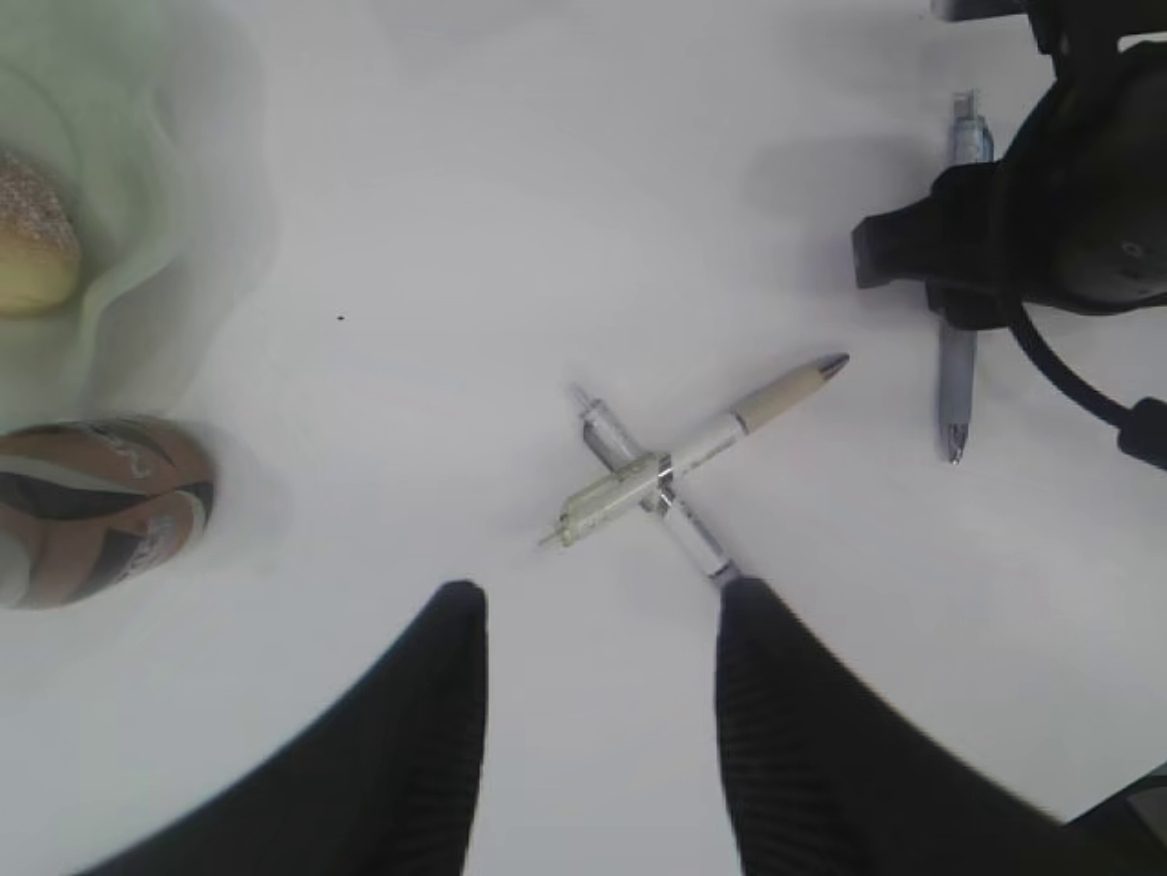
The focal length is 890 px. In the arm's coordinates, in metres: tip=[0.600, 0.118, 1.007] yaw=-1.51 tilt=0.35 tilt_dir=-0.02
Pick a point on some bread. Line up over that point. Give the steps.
Bread: at (39, 241)
Spot straight below the gripper: (575, 475)
Error right in the image ≈ -0.185 m
Error up in the image ≈ 0.084 m
Image right, in the arm's axes = (cos(yaw), sin(yaw)) = (cos(-1.51), sin(-1.51)) = (0.061, -0.998)
Image up, in the arm's axes = (-sin(yaw), cos(yaw)) = (0.998, 0.061)
Move = error right × image right + error up × image up = -0.185 × (0.061, -0.998) + 0.084 × (0.998, 0.061) = (0.073, 0.190) m
Target = tip + move = (0.600, 0.118) + (0.073, 0.190) = (0.673, 0.308) m
Length of the move = √(0.073² + 0.190²) = 0.204 m
Lined up already (within 0.02 m)? 0.204 ≥ 0.02, so no
